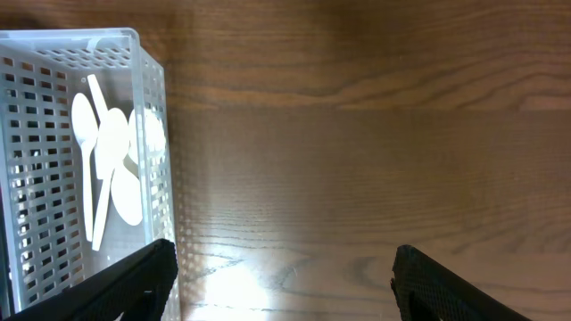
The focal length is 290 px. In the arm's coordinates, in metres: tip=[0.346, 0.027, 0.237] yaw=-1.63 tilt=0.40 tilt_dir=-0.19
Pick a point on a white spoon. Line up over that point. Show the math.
White spoon: at (84, 121)
Spot straight below the gripper: (272, 181)
Offset right in the image ≈ -0.206 m
Offset up in the image ≈ 0.068 m
Image right, in the arm's axes = (cos(yaw), sin(yaw)) = (cos(-1.63), sin(-1.63)) = (-0.059, -0.998)
Image up, in the arm's axes = (-sin(yaw), cos(yaw)) = (0.998, -0.059)
Move = offset right * image right + offset up * image up = -0.206 * (-0.059, -0.998) + 0.068 * (0.998, -0.059) = (0.080, 0.202) m
New position = tip + move = (0.346, 0.027) + (0.080, 0.202) = (0.426, 0.229) m
Length of the move = sqrt(0.080^2 + 0.202^2) = 0.217 m
Already lined up (within 0.02 m)? 0.217 >= 0.02, so no
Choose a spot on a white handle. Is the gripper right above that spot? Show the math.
White handle: at (103, 196)
Spot straight below the gripper: (272, 181)
Offset right in the image ≈ -0.191 m
Offset up in the image ≈ -0.016 m
Image right, in the arm's axes = (cos(yaw), sin(yaw)) = (cos(-1.63), sin(-1.63)) = (-0.059, -0.998)
Image up, in the arm's axes = (-sin(yaw), cos(yaw)) = (0.998, -0.059)
Move = offset right * image right + offset up * image up = -0.191 * (-0.059, -0.998) + (-0.016) * (0.998, -0.059) = (-0.005, 0.192) m
New position = tip + move = (0.346, 0.027) + (-0.005, 0.192) = (0.341, 0.219) m
Length of the move = sqrt((-0.005)^2 + 0.192^2) = 0.192 m
Lined up (within 0.02 m)? 0.192 >= 0.02, so no
